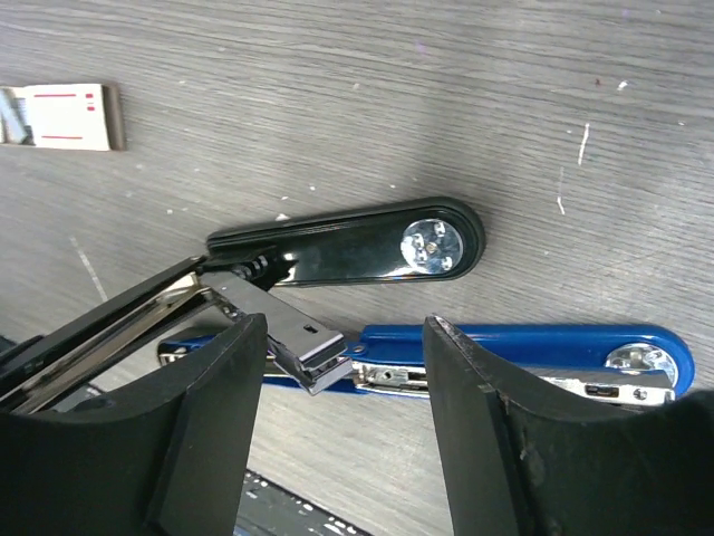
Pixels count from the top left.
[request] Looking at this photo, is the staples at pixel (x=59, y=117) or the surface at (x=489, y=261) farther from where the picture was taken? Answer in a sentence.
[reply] In terms of distance to the camera, between the staples at pixel (x=59, y=117) and the surface at (x=489, y=261) the larger belongs to the staples at pixel (x=59, y=117).
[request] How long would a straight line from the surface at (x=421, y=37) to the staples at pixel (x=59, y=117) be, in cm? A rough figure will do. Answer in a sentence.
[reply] Measured in 3D, the distance from the surface at (x=421, y=37) to the staples at pixel (x=59, y=117) is 23 centimetres.
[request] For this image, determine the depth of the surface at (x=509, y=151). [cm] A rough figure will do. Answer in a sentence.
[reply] Relative to the camera, the surface at (x=509, y=151) sits at a depth of 19 centimetres.
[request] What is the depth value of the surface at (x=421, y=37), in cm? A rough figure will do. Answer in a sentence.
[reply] The surface at (x=421, y=37) lies at roughly 20 centimetres from the camera.
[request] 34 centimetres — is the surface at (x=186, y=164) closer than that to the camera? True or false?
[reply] True
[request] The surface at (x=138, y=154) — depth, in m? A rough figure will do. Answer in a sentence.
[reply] The depth of the surface at (x=138, y=154) is 0.28 metres.
